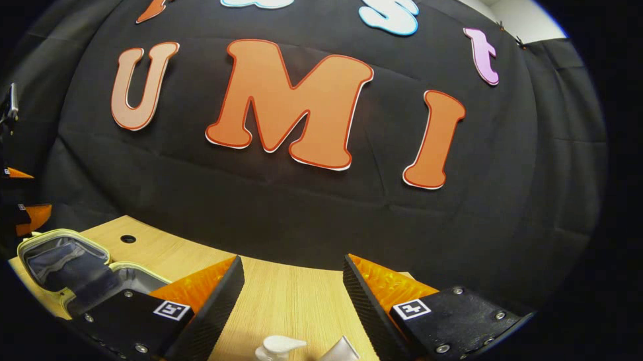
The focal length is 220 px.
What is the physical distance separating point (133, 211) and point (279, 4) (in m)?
0.89

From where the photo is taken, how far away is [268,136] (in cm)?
46.7

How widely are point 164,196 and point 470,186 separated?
3.082 ft

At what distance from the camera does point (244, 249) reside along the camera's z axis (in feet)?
1.94

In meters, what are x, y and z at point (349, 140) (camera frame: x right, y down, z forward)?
(0.066, -0.103, 0.488)

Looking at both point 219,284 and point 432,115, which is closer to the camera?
point 219,284

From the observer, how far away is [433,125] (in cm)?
50.3

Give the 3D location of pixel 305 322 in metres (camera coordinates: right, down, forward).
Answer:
(-0.021, 0.383, 0.400)

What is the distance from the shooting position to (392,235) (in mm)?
591

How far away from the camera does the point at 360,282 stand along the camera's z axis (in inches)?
4.37

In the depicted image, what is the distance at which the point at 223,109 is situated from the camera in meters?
0.44

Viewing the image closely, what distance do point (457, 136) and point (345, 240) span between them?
47.1cm

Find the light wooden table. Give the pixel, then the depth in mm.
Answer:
[289, 304], 457 mm

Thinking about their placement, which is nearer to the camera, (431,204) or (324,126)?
(324,126)

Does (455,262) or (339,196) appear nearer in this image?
(339,196)

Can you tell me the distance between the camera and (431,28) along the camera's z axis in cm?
42.5

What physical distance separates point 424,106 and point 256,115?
1.413 ft

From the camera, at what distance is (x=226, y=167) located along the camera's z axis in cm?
48.7
